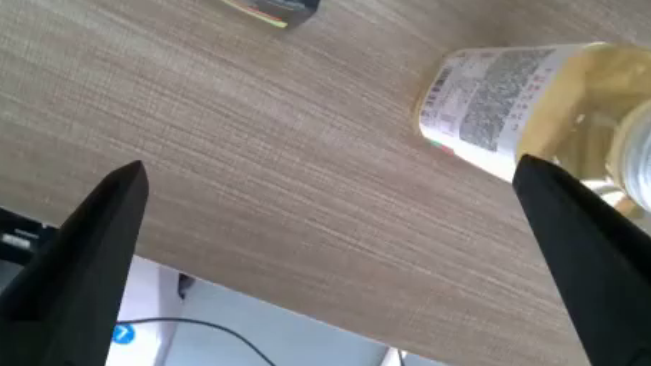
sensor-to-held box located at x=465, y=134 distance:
held box not found
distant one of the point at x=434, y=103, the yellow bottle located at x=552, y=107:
the point at x=434, y=103
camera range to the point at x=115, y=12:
0.253 meters
